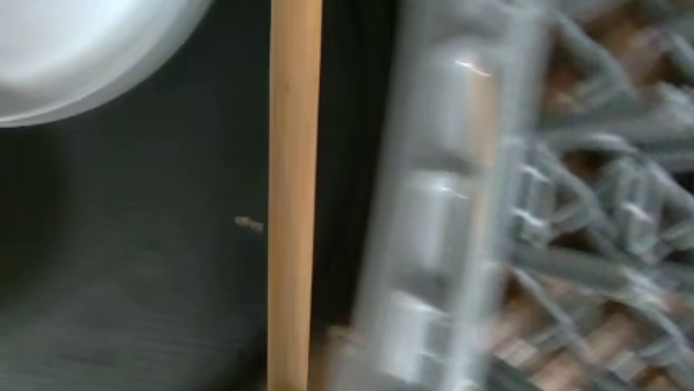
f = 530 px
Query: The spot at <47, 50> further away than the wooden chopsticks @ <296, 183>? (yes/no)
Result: Yes
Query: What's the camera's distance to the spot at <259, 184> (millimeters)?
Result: 227
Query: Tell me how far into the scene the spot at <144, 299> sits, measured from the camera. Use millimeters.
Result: 218
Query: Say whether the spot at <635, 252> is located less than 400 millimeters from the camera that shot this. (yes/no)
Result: Yes
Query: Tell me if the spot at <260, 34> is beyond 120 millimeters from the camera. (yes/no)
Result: Yes
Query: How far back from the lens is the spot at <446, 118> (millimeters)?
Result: 181
